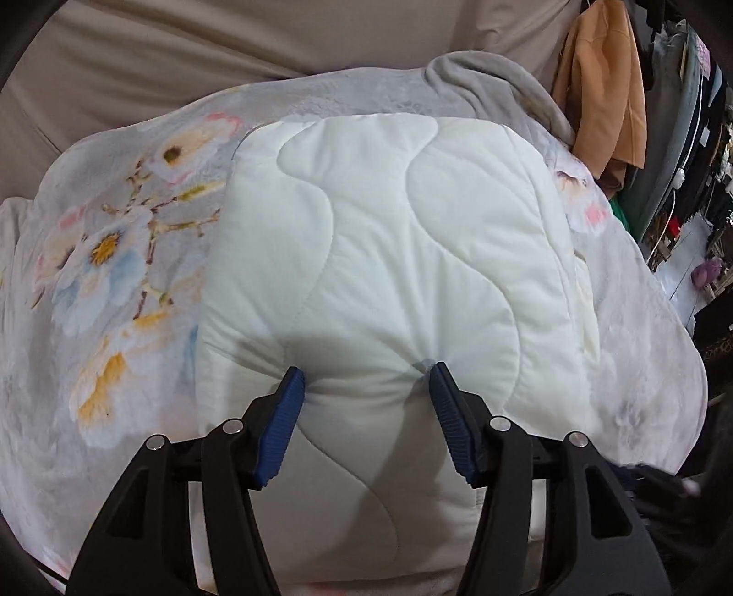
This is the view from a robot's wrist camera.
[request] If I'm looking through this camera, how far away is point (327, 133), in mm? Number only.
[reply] 158
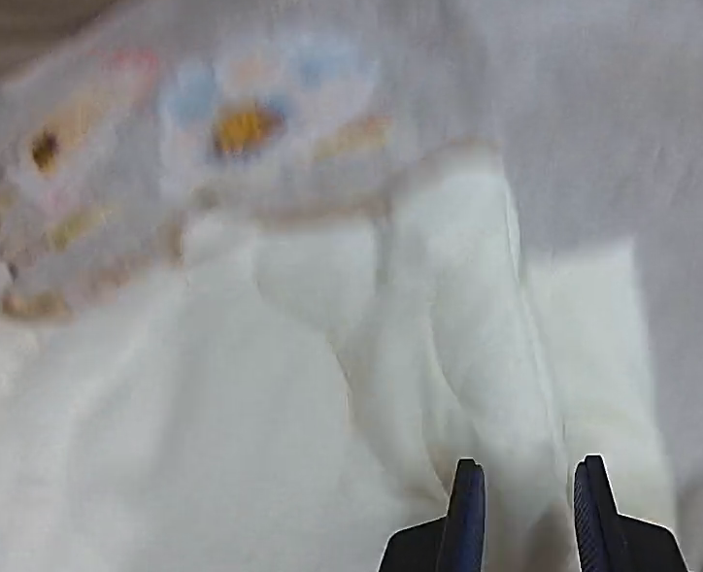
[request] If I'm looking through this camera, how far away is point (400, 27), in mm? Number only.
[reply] 402
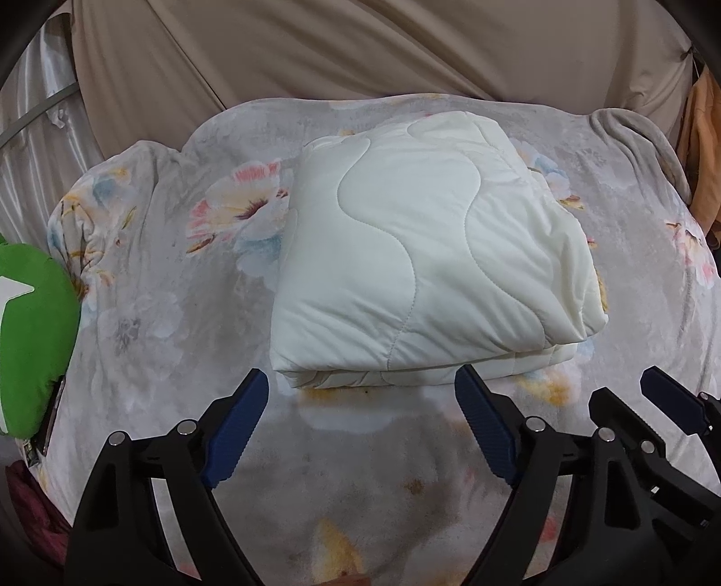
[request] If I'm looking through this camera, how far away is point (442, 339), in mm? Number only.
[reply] 170
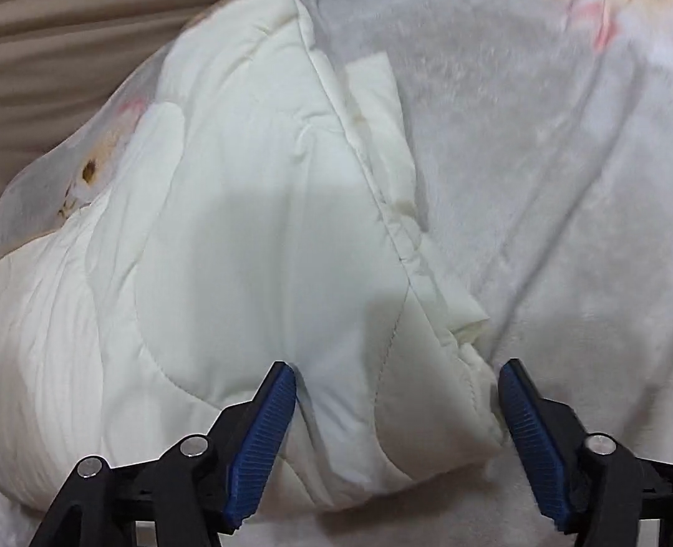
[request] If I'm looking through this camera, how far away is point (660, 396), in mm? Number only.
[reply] 98
